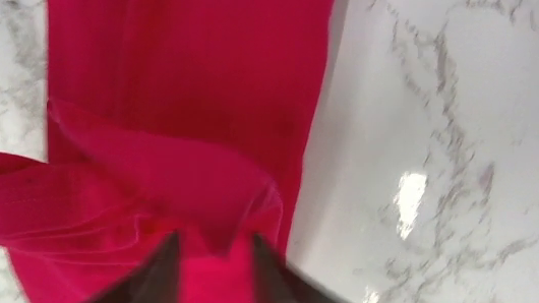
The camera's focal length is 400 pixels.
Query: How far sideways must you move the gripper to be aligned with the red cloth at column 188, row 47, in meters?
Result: left by 0.014 metres
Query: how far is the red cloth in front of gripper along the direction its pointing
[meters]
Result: 0.121 metres
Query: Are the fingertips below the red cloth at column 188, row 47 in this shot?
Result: yes
